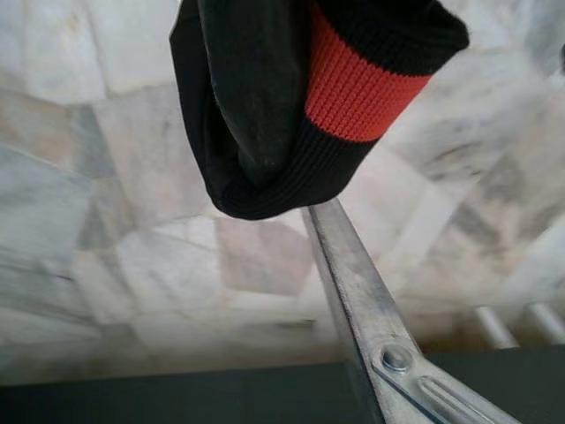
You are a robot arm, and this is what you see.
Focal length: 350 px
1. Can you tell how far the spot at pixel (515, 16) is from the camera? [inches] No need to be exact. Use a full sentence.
From the lens, the spot at pixel (515, 16) is about 26 in away.
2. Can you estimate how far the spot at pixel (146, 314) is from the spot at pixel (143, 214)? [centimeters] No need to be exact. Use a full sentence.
The distance of the spot at pixel (143, 214) from the spot at pixel (146, 314) is about 34 cm.
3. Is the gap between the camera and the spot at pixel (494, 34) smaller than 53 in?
Yes
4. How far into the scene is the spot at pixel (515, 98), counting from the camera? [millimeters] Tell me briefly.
The depth of the spot at pixel (515, 98) is 775 mm.
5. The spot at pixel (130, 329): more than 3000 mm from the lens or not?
No
